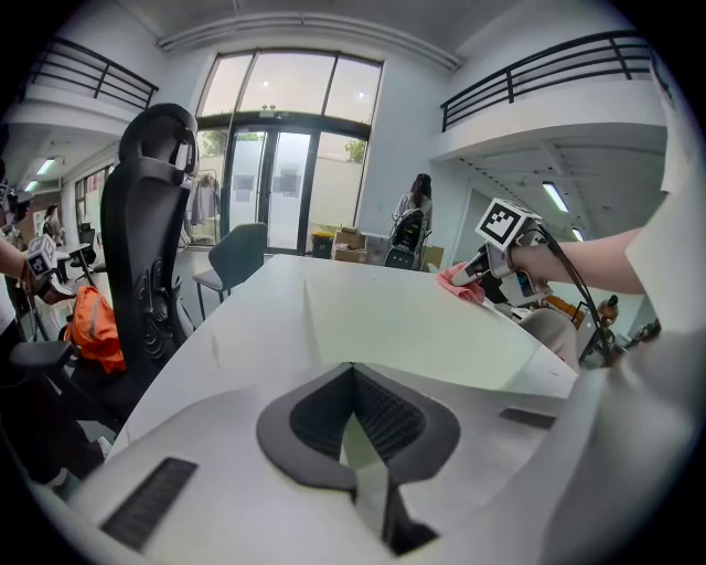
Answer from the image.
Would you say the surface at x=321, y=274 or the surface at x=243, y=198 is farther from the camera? Looks like the surface at x=243, y=198.
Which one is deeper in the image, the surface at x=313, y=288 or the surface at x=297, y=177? The surface at x=297, y=177 is farther.
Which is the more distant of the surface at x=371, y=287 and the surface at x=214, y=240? That's the surface at x=214, y=240.
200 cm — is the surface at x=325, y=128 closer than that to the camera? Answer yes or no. no
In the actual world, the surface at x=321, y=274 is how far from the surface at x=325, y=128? Roughly 344 cm.
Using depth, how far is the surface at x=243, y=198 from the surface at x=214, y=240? About 104 cm, straight-line.
